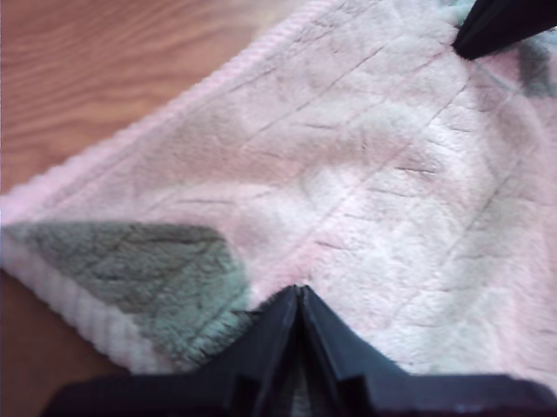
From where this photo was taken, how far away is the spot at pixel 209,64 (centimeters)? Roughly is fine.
About 17 centimeters.
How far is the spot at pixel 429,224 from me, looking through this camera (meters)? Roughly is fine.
About 0.16 meters.
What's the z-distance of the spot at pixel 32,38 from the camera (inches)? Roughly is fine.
About 6 inches.
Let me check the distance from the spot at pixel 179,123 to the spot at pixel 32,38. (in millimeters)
About 71 millimeters.
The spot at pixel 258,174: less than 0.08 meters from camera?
No.
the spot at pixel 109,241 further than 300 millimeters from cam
No.
